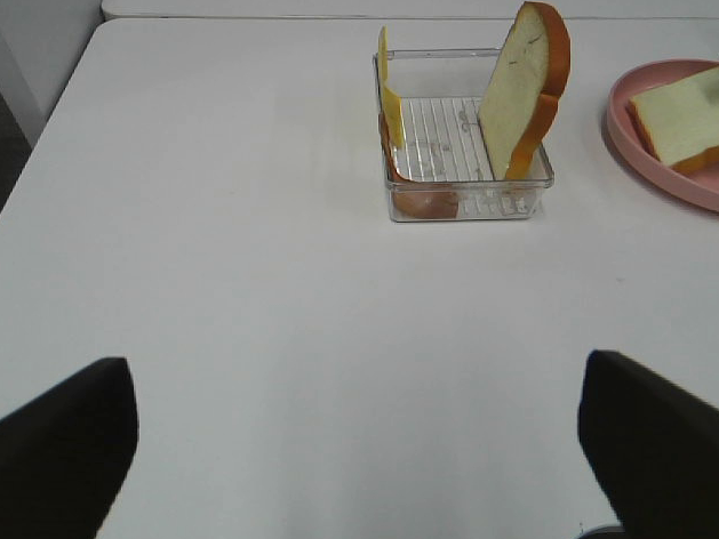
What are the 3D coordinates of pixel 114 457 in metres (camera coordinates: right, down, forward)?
(-0.047, 0.036, 0.112)

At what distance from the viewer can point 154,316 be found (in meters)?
0.41

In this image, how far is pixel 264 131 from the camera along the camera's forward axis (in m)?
0.55

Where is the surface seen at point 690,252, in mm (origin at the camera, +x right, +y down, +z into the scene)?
(268, -14, 461)

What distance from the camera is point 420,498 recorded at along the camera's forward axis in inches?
13.36

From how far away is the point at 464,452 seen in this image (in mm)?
356

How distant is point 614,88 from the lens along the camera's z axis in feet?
1.81

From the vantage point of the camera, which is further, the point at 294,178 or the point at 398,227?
the point at 294,178

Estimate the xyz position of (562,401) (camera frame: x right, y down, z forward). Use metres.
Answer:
(0.134, 0.087, 0.379)

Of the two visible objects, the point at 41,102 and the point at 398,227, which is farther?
the point at 41,102

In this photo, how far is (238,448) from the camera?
0.35m

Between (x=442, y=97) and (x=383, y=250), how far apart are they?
0.722 ft

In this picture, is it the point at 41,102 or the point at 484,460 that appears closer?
the point at 484,460

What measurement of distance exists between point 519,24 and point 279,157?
9.35 inches

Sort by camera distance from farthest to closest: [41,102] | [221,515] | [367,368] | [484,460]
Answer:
[41,102] → [367,368] → [484,460] → [221,515]

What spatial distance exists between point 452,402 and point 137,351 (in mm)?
217

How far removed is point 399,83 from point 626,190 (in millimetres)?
246

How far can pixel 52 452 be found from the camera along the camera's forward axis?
0.09 m

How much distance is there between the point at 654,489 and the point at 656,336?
1.160 feet

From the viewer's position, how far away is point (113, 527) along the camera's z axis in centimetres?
32.6

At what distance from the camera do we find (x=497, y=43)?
0.65m

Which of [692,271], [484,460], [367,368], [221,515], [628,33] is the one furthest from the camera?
[628,33]

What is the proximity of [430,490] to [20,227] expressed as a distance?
1.239 ft
